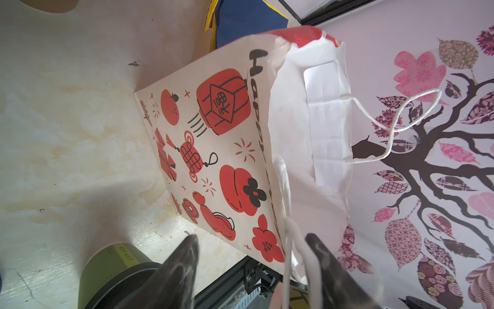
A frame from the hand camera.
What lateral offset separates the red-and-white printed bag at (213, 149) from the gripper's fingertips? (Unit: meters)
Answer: Left by 0.035 m.
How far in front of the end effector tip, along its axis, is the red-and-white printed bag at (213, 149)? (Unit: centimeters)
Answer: 9.7 cm.
